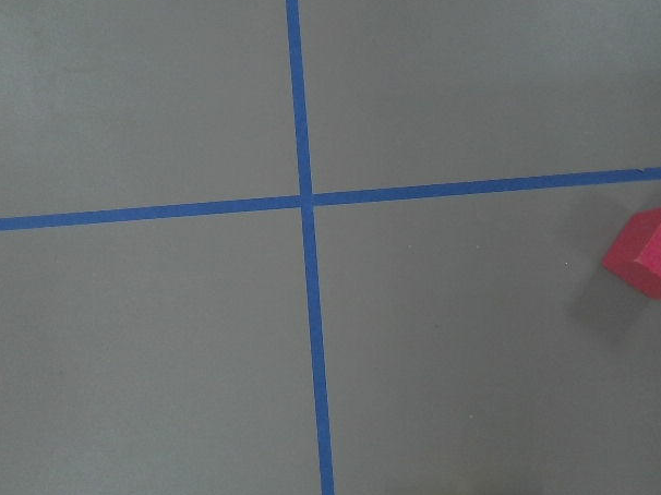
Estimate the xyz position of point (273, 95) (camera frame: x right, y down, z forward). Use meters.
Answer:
(-0.047, -0.124, 0.412)

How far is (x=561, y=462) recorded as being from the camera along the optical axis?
397mm

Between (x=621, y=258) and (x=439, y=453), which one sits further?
(x=439, y=453)

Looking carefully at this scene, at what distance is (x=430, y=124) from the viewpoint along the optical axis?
409 mm

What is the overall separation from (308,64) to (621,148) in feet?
0.854

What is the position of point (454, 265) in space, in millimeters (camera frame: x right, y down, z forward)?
(99, 14, 404)

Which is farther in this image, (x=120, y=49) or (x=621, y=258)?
(x=120, y=49)

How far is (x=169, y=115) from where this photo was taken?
1.356 feet

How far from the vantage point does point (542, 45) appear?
16.11 inches

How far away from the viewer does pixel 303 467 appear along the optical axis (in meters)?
0.400

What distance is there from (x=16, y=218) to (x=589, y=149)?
0.467 meters

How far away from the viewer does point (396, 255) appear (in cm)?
40.5

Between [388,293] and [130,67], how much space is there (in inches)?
11.09

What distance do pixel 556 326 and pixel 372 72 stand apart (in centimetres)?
25.1

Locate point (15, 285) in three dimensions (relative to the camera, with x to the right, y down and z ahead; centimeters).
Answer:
(-25.7, 3.1, 41.1)

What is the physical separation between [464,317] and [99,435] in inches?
12.06

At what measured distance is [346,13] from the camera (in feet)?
1.357

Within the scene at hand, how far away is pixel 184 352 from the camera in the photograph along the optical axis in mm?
406

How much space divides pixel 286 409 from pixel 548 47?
1.178 ft

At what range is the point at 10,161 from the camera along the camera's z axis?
0.415m

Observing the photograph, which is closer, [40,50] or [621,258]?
[621,258]
